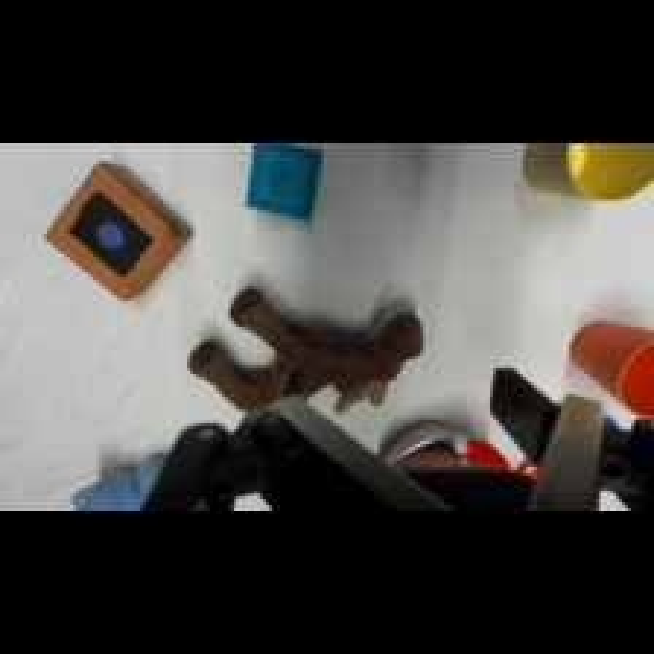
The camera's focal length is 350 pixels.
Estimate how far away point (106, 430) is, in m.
0.412
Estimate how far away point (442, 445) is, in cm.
39.6
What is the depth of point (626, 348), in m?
0.325
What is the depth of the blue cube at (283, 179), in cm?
29.0
